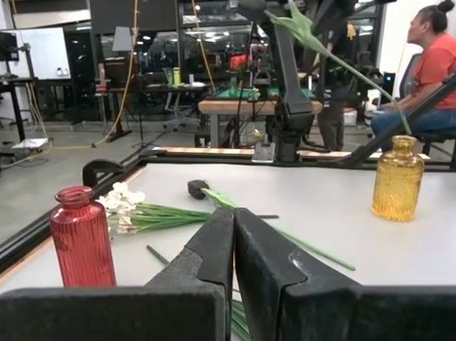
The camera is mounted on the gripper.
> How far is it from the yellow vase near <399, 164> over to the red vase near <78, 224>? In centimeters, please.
roughly 45.3 cm
